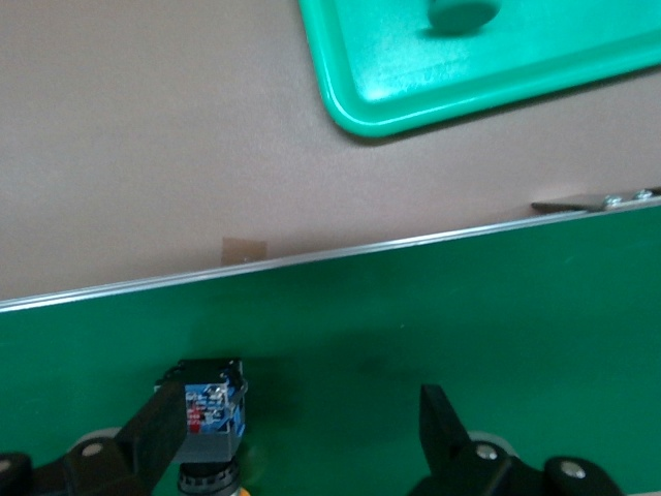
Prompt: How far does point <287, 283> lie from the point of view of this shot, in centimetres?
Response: Roughly 19.2 centimetres.

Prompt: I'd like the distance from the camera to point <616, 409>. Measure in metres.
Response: Roughly 0.199 metres.

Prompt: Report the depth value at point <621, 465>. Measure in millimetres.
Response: Roughly 203 millimetres.

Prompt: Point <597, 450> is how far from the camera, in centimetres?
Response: Roughly 20.2 centimetres.

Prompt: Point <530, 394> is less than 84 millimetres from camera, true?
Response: No.

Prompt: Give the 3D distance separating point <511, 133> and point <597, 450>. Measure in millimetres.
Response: Roughly 182 millimetres.

